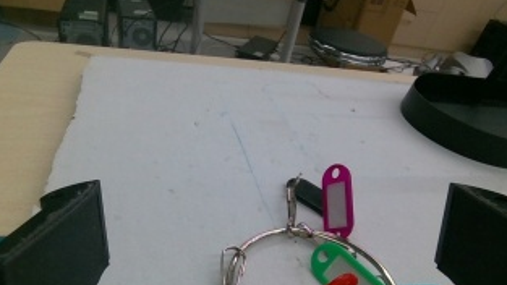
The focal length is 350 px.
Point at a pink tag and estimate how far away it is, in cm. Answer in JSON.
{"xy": [337, 196], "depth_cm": 22.0}
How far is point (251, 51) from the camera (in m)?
2.304
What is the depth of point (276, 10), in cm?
193.2
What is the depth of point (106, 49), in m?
0.436
